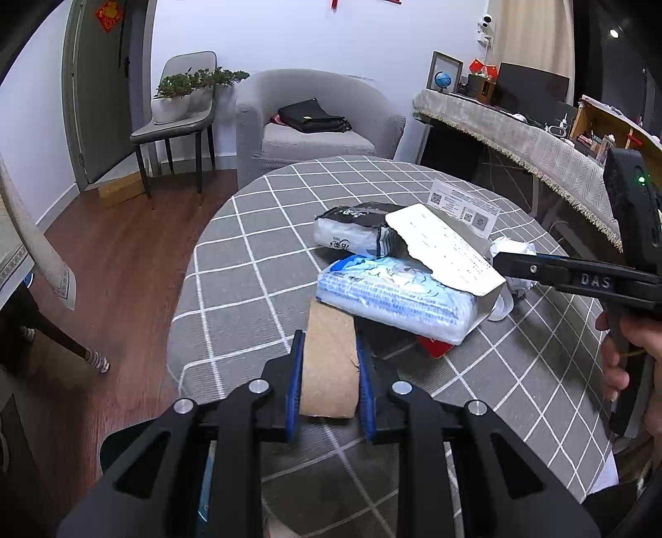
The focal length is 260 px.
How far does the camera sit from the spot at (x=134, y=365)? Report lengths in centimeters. Roughly 55.3 cm.
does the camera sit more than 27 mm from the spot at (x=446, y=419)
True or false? True.
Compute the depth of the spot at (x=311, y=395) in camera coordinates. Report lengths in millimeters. Around 93 mm.
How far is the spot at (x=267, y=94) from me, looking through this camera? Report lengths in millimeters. Around 1015 mm.
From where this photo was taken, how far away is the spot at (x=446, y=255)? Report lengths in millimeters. About 119 mm from the camera.
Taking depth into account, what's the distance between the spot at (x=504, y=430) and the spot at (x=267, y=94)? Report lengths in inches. That's roughly 55.0 in.
